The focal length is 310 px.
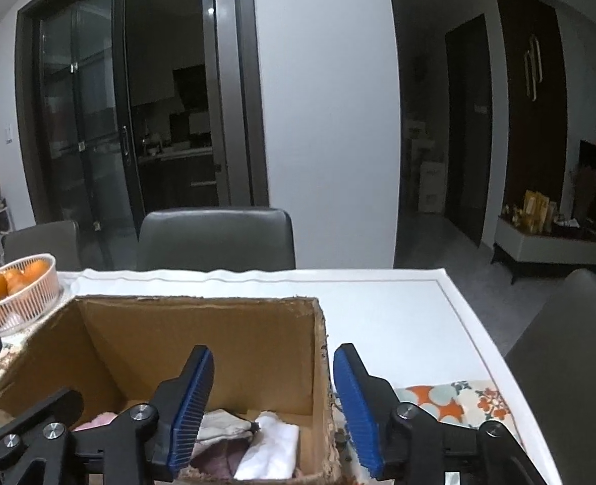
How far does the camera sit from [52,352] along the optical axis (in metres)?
0.193

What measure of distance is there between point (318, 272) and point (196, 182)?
3006 millimetres

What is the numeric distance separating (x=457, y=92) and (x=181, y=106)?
3051 millimetres

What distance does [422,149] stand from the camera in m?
3.295

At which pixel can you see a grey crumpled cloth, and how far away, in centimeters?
(220, 427), 21.4 centimeters

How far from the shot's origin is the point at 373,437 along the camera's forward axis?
0.068 m

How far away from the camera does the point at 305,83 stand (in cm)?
118.1

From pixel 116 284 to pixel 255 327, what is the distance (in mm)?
476

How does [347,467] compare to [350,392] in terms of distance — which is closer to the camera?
[350,392]

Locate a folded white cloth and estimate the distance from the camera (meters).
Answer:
[271, 447], 0.217 meters

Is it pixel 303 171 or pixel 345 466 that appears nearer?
pixel 345 466

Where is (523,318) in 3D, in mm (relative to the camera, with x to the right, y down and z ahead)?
(1396, 419, 1502)

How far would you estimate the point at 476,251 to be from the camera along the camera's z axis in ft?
7.887

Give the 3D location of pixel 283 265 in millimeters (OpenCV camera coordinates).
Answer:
(-28, 44, 609)

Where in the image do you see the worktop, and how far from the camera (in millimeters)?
(394, 316), 449 millimeters

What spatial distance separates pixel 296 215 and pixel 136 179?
86.7 cm

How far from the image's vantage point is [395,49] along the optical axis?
3.591 ft

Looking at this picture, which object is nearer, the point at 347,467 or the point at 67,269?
the point at 347,467

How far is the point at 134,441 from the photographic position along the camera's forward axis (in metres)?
0.056

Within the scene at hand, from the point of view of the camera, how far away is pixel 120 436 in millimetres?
56
